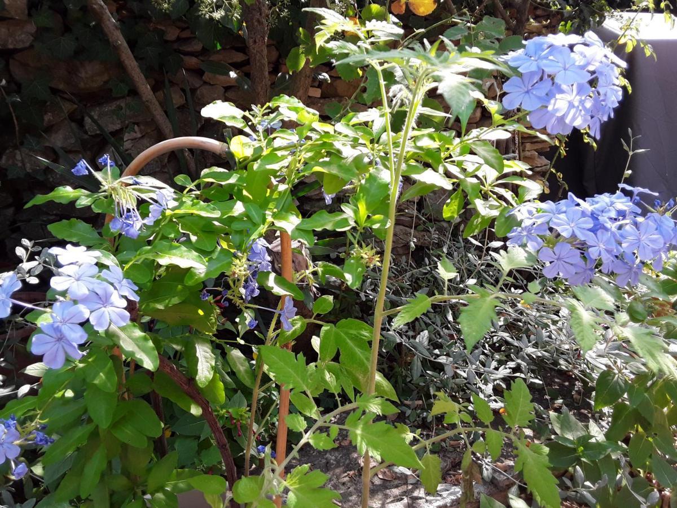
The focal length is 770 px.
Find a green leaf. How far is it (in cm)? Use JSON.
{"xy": [382, 442], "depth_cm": 80.5}
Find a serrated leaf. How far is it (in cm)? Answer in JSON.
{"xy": [477, 318], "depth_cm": 77.5}
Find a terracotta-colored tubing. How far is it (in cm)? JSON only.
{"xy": [172, 147], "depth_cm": 94.8}
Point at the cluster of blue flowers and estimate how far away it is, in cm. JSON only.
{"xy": [565, 82], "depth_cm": 78.5}
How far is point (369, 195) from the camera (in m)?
0.854
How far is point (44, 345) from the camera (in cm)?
73.7
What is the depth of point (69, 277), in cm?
75.8
